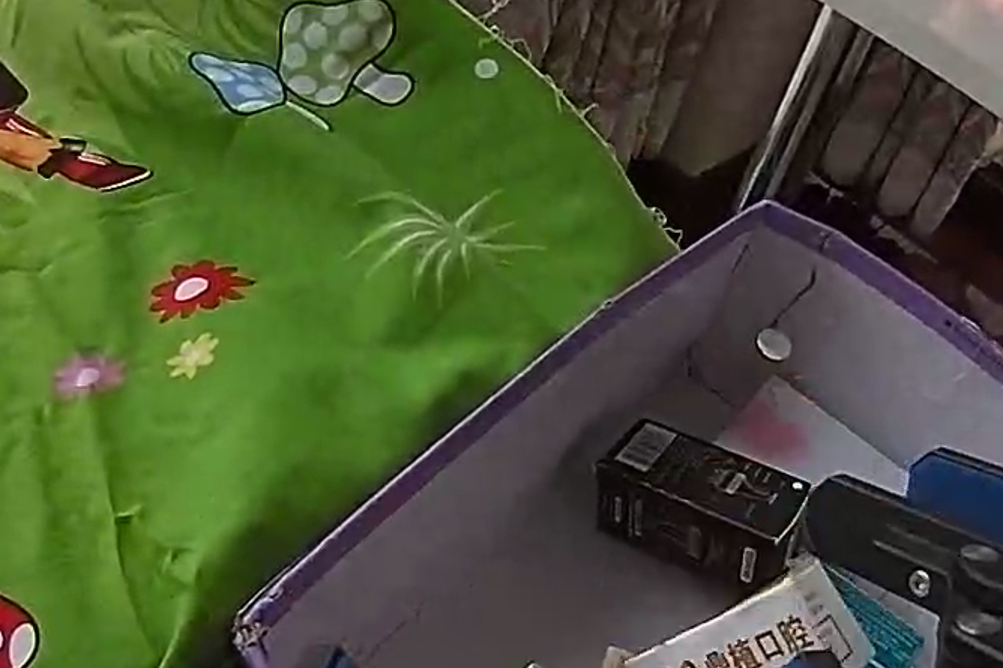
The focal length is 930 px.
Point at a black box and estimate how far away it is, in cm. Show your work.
Position in the image: (692, 500)
Edges: (598, 465), (787, 543)
Apparent size = √((787 - 598)² + (543 - 465)²) = 204 px
Actual size ≈ 8.4 cm
Depth = focal length × actual size / apparent size = 930 × 8.4 / 204 = 38.3 cm
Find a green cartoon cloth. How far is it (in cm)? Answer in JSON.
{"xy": [8, 209], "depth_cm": 30.5}
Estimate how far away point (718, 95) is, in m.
1.27
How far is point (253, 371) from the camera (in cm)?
27.4
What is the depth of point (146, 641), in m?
0.22
